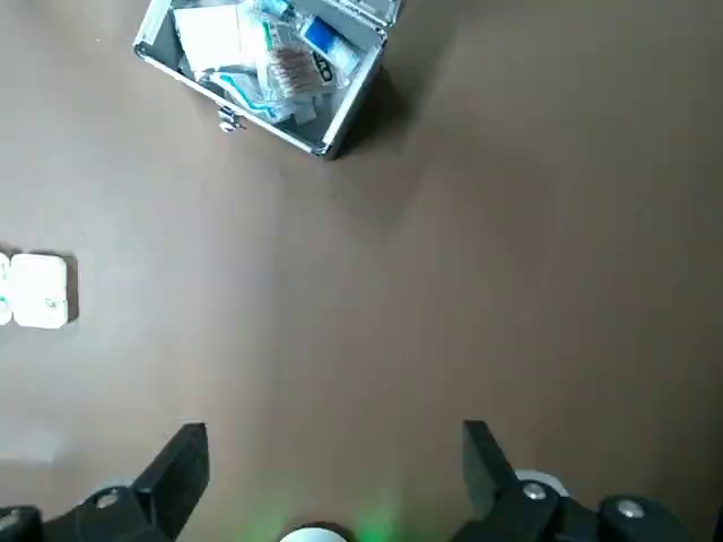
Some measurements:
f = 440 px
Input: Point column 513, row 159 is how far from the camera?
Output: 24.8 inches or so.
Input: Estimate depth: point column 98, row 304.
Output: Its depth is about 26.3 inches.
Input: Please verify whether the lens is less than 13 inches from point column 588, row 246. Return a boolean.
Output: false
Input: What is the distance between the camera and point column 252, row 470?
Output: About 28.2 inches from the camera.
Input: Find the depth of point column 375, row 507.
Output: Roughly 28.7 inches from the viewpoint.
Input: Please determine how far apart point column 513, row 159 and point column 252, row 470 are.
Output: Looks like 25.1 inches.
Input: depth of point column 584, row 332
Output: About 26.6 inches.
